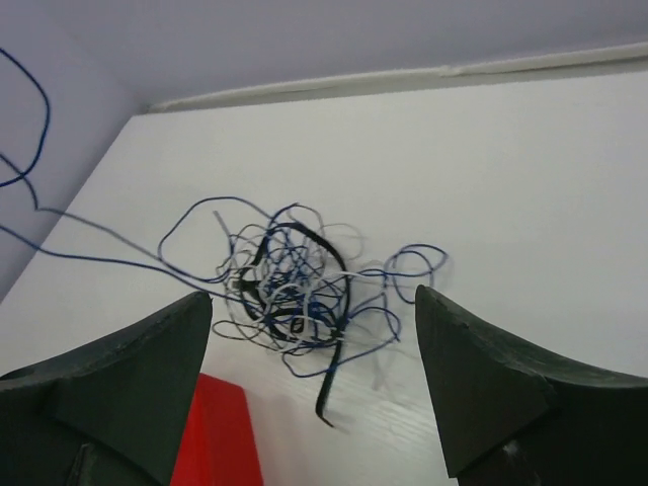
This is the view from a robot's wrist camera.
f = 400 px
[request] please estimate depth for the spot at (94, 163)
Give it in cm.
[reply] 74.0
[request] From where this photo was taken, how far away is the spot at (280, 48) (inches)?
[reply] 21.6
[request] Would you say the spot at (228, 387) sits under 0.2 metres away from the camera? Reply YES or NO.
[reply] NO
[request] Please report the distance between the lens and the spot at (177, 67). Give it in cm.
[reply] 68.2
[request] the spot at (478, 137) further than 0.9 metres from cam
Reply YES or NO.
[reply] NO
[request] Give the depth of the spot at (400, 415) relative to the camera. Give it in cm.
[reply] 29.1
